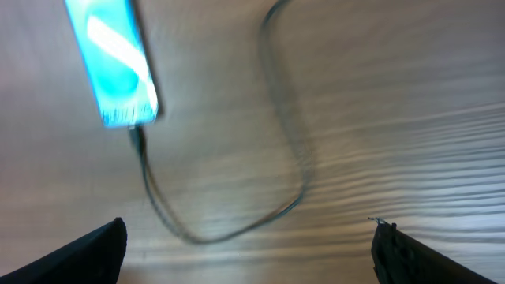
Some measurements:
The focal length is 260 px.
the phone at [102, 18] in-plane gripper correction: left 147 mm / up 77 mm
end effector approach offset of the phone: 207 mm
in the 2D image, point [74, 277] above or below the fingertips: below
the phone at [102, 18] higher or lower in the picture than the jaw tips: higher
